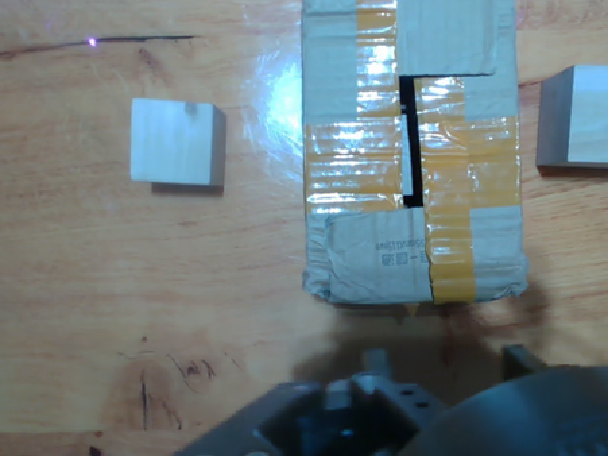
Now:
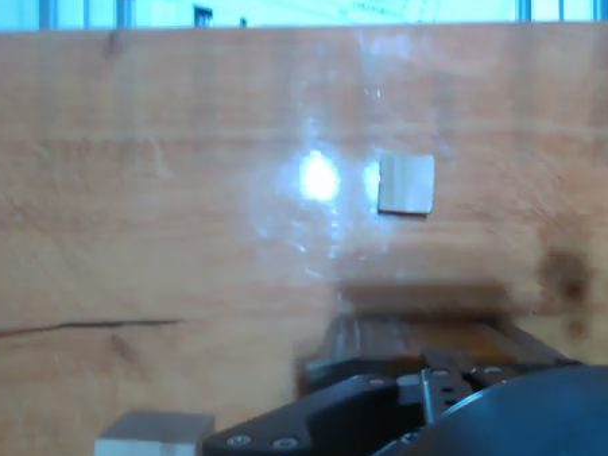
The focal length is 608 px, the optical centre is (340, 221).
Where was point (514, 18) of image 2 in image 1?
out of view
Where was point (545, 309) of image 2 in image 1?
hidden
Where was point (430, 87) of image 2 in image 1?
out of view
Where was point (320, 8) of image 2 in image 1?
out of view
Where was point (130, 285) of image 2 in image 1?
[152, 6]
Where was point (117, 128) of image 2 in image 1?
out of view
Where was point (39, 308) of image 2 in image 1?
[78, 25]
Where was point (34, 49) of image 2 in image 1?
out of view
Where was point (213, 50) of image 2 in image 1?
out of view
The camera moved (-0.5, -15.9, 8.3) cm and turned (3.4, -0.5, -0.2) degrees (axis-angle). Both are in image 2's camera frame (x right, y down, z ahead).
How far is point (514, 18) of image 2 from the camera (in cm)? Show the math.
Same point in image 1: out of view, so can't triangulate
Estimated depth: about 35.2 cm
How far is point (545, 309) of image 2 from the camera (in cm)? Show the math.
Same point in image 1: hidden, so can't triangulate
Estimated depth: about 34.7 cm
